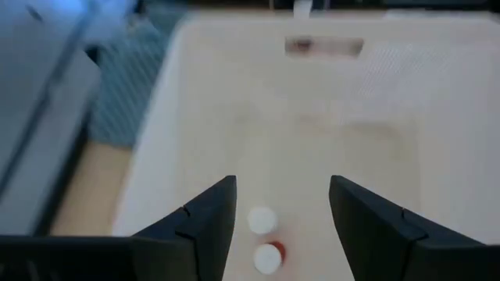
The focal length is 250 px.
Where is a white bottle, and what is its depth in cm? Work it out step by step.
Position in the image: (262, 221)
Endpoints: (248, 223), (277, 217)
Span in pixels = √((277 − 248)² + (223 − 217)²) = 30 px
Real span ≈ 3.6 cm
Depth = focal length × real span / span in pixels = 250 × 3.6 / 30 = 30.0 cm
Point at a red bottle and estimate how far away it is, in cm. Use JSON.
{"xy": [267, 257], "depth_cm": 27.6}
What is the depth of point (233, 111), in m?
0.431
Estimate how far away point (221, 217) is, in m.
0.081
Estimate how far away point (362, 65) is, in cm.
29.3
